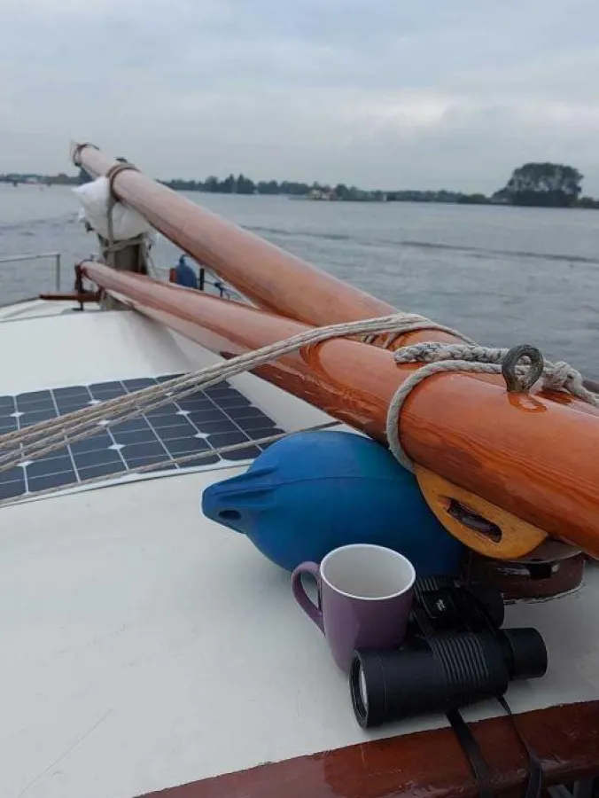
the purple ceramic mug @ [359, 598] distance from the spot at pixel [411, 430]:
6.5 in.
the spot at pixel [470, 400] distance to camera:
39.9 in.
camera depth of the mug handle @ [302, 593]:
42.6 in.
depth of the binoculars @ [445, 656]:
39.0 in.
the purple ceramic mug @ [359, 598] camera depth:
39.0 in.
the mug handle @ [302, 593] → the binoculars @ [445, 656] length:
6.3 in.
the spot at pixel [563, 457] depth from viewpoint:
36.1 in.
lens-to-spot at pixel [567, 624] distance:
44.9 in.
